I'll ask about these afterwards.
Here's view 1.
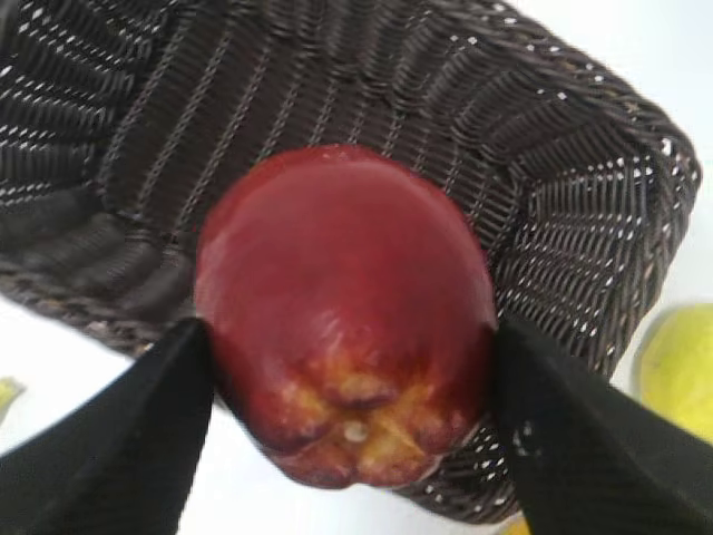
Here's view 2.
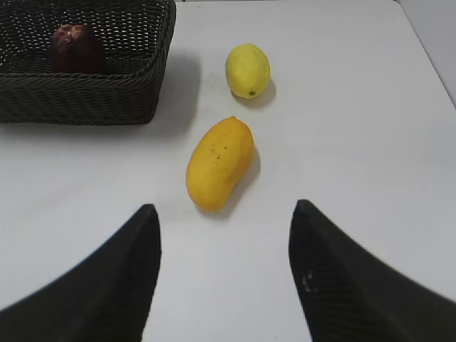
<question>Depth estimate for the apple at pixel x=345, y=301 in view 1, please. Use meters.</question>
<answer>0.10 m</answer>
